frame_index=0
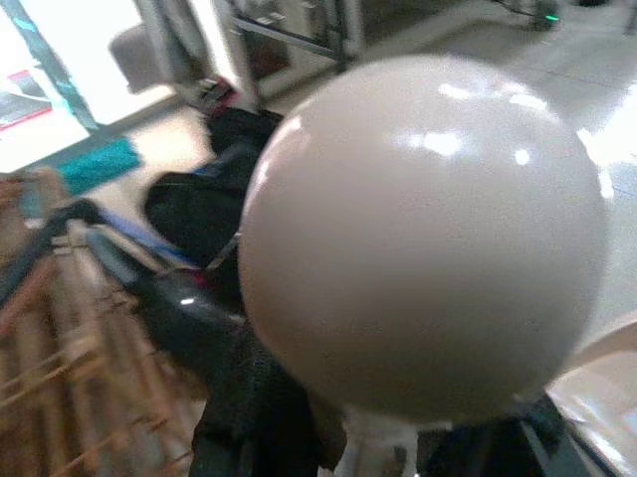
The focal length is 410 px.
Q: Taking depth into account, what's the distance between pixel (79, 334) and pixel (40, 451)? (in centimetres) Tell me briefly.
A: approx 26.3 cm
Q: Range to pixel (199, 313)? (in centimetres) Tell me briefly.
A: 73.1 cm, roughly.
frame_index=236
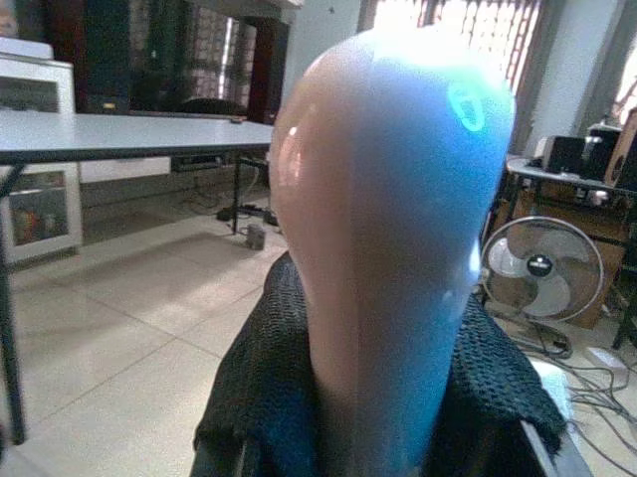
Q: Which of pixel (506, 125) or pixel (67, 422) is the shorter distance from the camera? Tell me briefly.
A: Pixel (506, 125) is in front.
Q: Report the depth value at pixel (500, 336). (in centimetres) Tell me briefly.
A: 6.4 cm or so.
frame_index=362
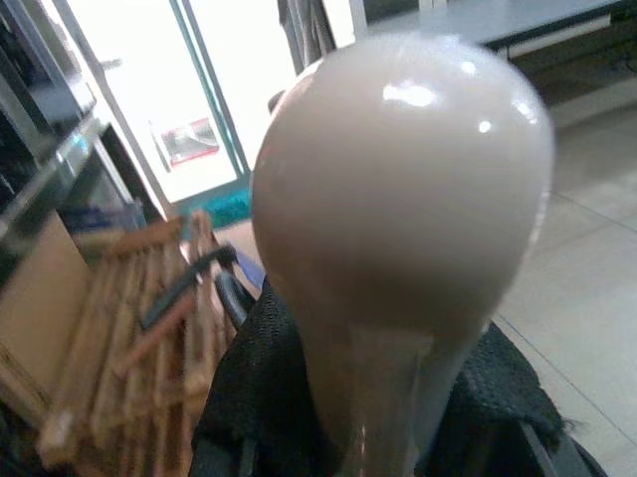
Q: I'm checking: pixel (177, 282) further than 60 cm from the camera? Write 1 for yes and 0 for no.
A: 1
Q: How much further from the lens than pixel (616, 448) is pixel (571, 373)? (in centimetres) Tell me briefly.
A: About 12.0 cm.
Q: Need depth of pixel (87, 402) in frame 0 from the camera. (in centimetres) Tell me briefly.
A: It's roughly 62.2 cm from the lens.
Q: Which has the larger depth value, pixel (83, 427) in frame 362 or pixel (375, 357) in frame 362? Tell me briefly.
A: Looks like pixel (83, 427) in frame 362.
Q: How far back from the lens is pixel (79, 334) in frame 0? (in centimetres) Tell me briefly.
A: Approximately 47.7 cm.
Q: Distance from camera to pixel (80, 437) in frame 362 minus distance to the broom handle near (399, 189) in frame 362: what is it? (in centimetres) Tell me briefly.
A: Around 51.0 cm deeper.
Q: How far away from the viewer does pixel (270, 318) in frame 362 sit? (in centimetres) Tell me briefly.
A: 6.5 cm from the camera.
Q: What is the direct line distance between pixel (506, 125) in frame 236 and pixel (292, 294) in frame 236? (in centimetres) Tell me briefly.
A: They're about 4.3 cm apart.
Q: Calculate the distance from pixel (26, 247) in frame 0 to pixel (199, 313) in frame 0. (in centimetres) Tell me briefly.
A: approx 28.1 cm
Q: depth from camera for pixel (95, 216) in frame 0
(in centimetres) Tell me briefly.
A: Pixel (95, 216) in frame 0 sits about 74.7 cm away.
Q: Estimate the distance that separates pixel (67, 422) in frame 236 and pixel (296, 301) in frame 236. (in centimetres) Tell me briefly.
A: About 112.7 cm, straight-line.
